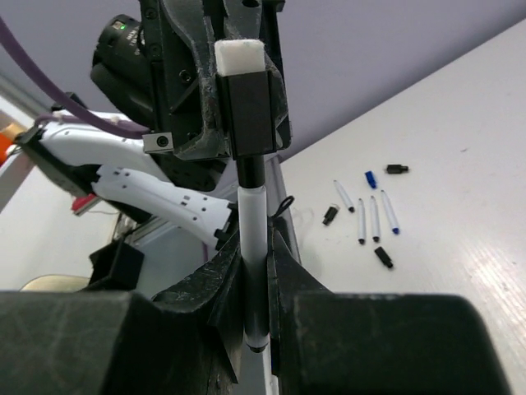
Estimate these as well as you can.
Along the gripper's pointing direction, the white pen @ (348, 202) lies ahead of the fingertips by 274 mm.
Along the gripper's pointing direction, the white-barrelled pen @ (375, 220) lies ahead of the fingertips by 220 mm.
The white pen @ (348, 202) lies to the gripper's right.
Relative to my fingers, the white-barrelled pen @ (375, 220) is on my right.
